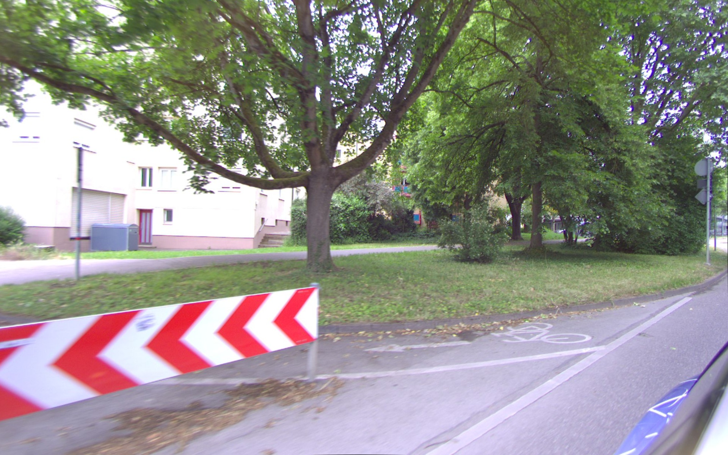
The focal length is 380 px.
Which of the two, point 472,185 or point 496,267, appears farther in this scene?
point 472,185

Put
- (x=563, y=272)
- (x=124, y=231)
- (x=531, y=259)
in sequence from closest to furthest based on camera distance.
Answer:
(x=563, y=272) → (x=531, y=259) → (x=124, y=231)

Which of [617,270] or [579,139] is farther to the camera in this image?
[579,139]

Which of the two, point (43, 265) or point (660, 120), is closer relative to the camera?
point (43, 265)

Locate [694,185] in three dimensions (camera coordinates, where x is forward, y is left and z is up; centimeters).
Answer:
(1675, -1492, 163)

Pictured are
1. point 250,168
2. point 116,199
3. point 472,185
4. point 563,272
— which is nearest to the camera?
point 563,272

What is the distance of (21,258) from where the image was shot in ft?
41.6

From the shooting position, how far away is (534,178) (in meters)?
12.0

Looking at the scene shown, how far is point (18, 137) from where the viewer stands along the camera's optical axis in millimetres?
17740

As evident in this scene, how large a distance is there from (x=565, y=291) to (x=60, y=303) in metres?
9.03

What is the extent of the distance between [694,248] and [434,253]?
40.6 ft

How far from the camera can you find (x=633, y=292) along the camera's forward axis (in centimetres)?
776

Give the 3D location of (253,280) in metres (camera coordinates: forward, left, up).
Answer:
(8.00, 2.25, -1.18)

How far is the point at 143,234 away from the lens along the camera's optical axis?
75.8 feet

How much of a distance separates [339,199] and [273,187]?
16430 mm

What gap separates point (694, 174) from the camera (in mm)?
16684

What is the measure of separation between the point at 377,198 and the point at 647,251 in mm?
14306

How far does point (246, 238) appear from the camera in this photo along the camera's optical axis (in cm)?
2223

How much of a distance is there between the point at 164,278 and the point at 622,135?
13.7 meters

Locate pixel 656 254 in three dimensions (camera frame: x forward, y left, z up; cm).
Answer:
(1579, -1245, -125)

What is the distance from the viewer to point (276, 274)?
28.2ft

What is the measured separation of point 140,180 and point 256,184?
19209 mm

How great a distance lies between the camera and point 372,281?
26.3 ft
